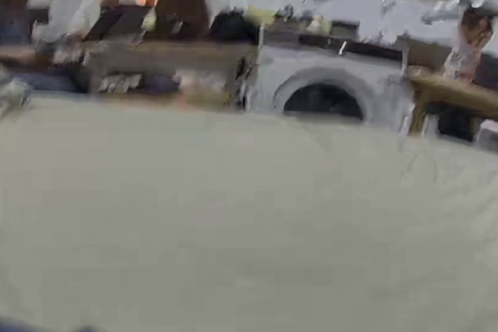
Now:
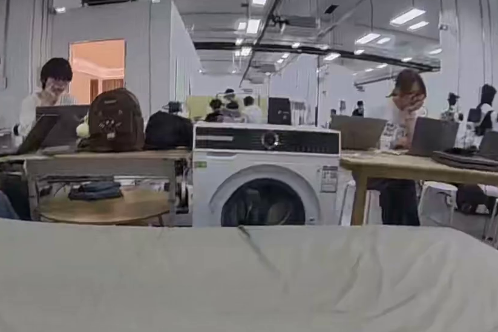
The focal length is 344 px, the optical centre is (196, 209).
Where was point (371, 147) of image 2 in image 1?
[435, 70]
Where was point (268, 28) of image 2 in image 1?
out of view
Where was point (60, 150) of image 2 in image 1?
[123, 42]
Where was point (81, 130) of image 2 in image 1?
[146, 21]
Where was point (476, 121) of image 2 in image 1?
out of view
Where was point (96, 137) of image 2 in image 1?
[161, 29]
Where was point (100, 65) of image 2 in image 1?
out of view
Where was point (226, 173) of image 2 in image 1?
[290, 70]
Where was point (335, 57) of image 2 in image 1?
out of view
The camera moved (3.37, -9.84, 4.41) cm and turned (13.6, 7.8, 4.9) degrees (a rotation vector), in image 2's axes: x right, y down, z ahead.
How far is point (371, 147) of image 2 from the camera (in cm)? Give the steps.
In image 1: (435, 70)
Lens distortion: too large to triangulate
Depth: about 160.4 cm
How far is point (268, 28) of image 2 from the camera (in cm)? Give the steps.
In image 1: out of view, so can't triangulate
Depth: about 721.8 cm
